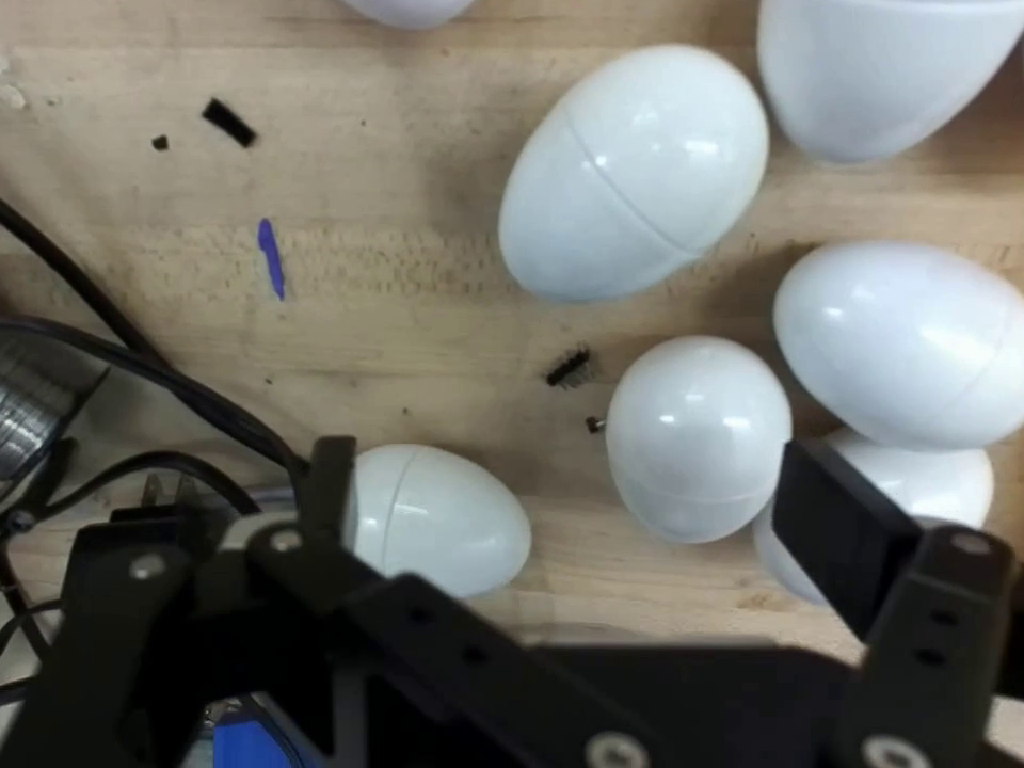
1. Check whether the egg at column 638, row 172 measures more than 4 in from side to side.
No
